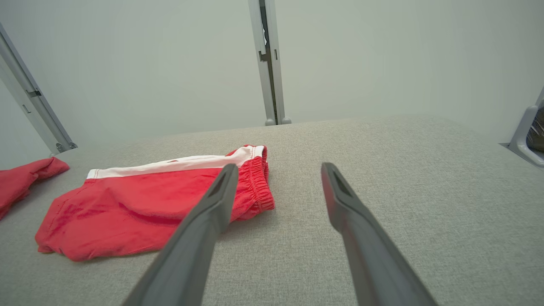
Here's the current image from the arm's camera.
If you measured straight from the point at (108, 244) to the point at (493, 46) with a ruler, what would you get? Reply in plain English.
Approximately 114.8cm.

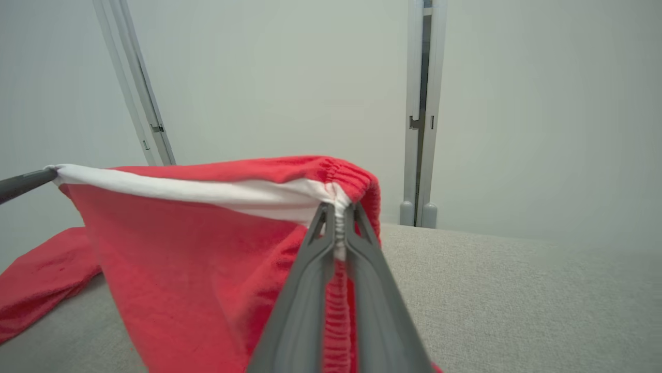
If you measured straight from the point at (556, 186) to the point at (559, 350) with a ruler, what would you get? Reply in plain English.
Approximately 55.8cm.

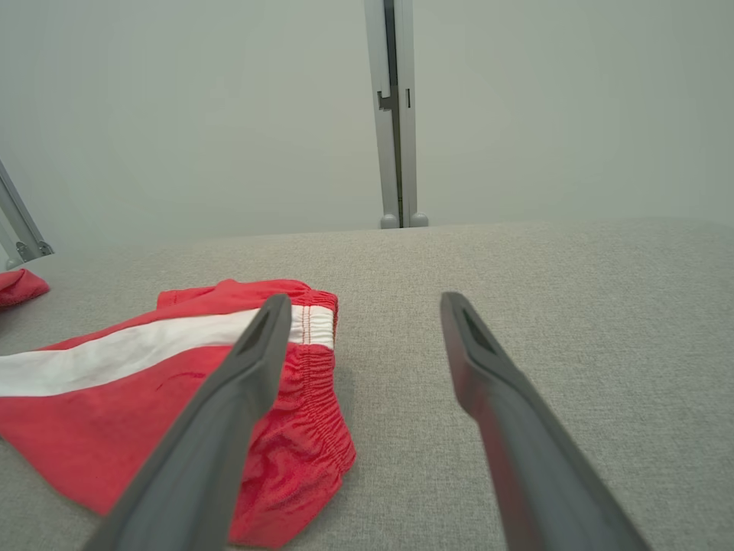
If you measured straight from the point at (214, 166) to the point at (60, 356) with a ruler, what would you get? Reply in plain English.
Approximately 68.2cm.

